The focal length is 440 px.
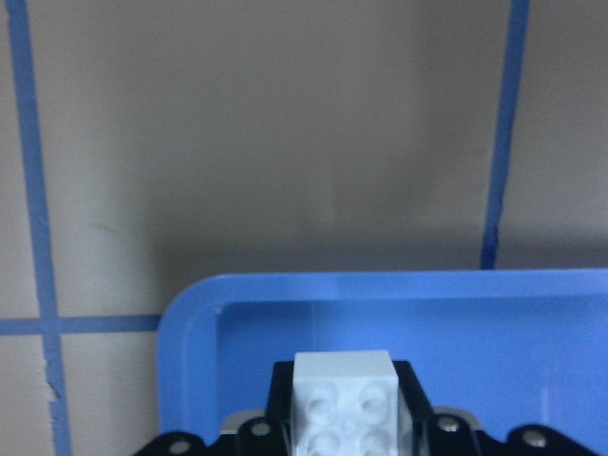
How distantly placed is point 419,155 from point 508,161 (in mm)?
50

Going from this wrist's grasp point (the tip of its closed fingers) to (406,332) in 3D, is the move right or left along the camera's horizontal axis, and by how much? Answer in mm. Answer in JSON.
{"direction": "right", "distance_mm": 45}

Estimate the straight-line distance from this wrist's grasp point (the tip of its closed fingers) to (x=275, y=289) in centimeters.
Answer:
6.4

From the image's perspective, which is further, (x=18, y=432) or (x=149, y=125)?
(x=18, y=432)

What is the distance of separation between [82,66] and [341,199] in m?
0.145

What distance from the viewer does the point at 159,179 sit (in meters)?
0.229

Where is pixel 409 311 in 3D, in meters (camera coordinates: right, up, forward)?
(0.059, -0.046, 0.251)

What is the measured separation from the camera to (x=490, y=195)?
0.795 ft

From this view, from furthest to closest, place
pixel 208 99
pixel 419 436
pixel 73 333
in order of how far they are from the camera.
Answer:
pixel 73 333 > pixel 208 99 > pixel 419 436

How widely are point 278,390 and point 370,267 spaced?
0.123m

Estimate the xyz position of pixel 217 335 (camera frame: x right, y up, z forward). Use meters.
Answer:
(-0.050, -0.059, 0.246)

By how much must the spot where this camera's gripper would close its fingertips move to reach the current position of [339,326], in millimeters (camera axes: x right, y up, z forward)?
(6, 3, 89)

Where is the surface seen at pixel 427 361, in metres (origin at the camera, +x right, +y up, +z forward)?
(0.071, -0.077, 0.259)

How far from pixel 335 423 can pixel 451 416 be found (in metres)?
0.036

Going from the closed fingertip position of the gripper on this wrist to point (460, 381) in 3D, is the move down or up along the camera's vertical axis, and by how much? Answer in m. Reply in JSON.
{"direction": "down", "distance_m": 0.033}

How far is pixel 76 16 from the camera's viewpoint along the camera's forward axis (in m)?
0.210

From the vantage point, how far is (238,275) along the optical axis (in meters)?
0.208

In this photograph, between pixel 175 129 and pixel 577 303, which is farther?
pixel 577 303

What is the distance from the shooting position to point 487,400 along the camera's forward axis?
267 mm

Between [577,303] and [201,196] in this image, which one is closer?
[201,196]

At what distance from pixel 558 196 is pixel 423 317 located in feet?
0.331

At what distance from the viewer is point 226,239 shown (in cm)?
23.7

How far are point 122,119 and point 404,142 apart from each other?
145mm

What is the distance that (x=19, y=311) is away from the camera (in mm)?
238

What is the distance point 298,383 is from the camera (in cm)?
13.3

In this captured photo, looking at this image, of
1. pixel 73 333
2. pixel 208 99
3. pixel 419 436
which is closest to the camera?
pixel 419 436

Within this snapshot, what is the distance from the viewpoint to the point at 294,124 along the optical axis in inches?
8.96
